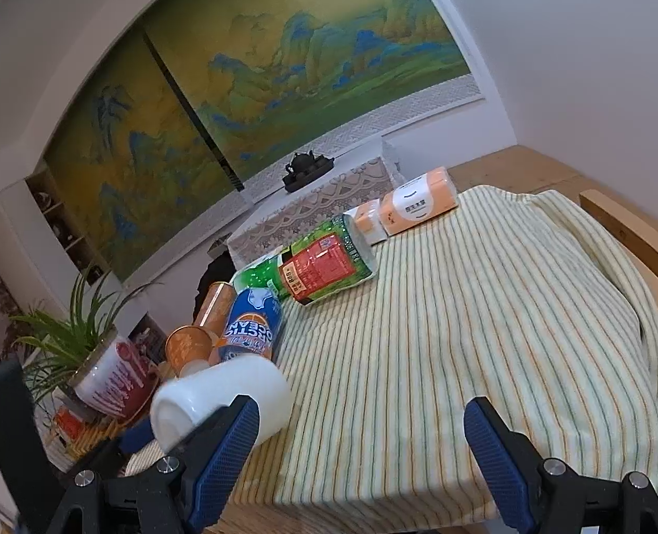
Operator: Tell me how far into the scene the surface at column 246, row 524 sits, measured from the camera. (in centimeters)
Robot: around 22.8 centimeters
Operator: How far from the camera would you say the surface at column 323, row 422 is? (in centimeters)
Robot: around 23.7 centimeters
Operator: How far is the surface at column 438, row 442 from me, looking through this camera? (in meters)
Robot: around 0.170 meters
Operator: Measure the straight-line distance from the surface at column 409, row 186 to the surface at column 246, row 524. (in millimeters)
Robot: around 471 millimeters
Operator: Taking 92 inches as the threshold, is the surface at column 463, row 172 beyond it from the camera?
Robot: no
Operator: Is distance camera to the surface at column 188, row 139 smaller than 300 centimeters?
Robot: yes
